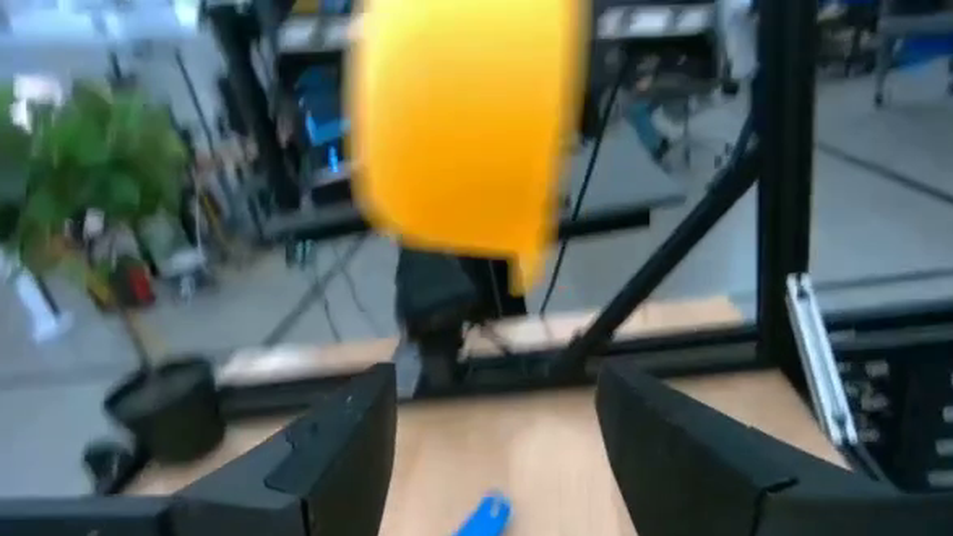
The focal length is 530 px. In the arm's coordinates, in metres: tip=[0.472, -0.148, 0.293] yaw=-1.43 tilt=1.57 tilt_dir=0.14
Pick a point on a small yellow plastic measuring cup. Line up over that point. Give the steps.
Small yellow plastic measuring cup: at (463, 86)
Spot straight below the gripper: below the image
Gap right in the image ≈ 0.003 m
Gap up in the image ≈ 0.014 m
Image right, in the arm's axes = (cos(yaw), sin(yaw)) = (cos(-1.43), sin(-1.43)) = (0.140, -0.990)
Image up, in the arm's axes = (-sin(yaw), cos(yaw)) = (0.990, 0.140)
Move = gap right × image right + gap up × image up = 0.003 × (0.140, -0.990) + 0.014 × (0.990, 0.140) = (0.014, -0.001) m
New position = tip + move = (0.472, -0.148) + (0.014, -0.001) = (0.486, -0.149) m
Distance to move = √(0.014² + (-0.001)²) = 0.014 m
Lined up before the move (within 0.02 m)? 0.014 < 0.02, so yes
